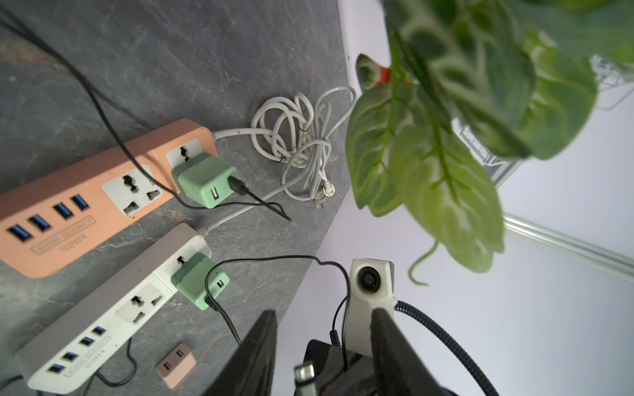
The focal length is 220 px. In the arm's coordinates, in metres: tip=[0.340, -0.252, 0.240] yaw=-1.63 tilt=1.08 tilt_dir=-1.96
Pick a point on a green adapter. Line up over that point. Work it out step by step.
Green adapter: pixel (201, 175)
Going straight down, the gripper lands at: (96, 175)
Gap right in the image ≈ 0.054 m
Gap up in the image ≈ -0.024 m
Image right, in the arm's axes = (cos(yaw), sin(yaw)) = (cos(-1.63), sin(-1.63)) = (-0.059, -0.998)
Image up, in the arm's axes = (-sin(yaw), cos(yaw)) = (0.998, -0.059)
Move = gap right * image right + gap up * image up = 0.054 * (-0.059, -0.998) + (-0.024) * (0.998, -0.059) = (-0.027, -0.052) m
New position = tip + move = (0.340, -0.252) + (-0.027, -0.052) = (0.313, -0.304) m
Length of the move = sqrt((-0.027)^2 + (-0.052)^2) = 0.059 m
Already lined up (within 0.02 m)? 0.059 >= 0.02, so no
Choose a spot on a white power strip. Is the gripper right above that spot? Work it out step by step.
White power strip: pixel (62, 356)
Going straight down, the gripper lands at: (96, 175)
Gap right in the image ≈ -0.094 m
Gap up in the image ≈ -0.115 m
Image right, in the arm's axes = (cos(yaw), sin(yaw)) = (cos(-1.63), sin(-1.63)) = (-0.059, -0.998)
Image up, in the arm's axes = (-sin(yaw), cos(yaw)) = (0.998, -0.059)
Move = gap right * image right + gap up * image up = -0.094 * (-0.059, -0.998) + (-0.115) * (0.998, -0.059) = (-0.109, 0.101) m
New position = tip + move = (0.340, -0.252) + (-0.109, 0.101) = (0.231, -0.151) m
Length of the move = sqrt((-0.109)^2 + 0.101^2) = 0.149 m
Lined up (within 0.02 m)? 0.149 >= 0.02, so no
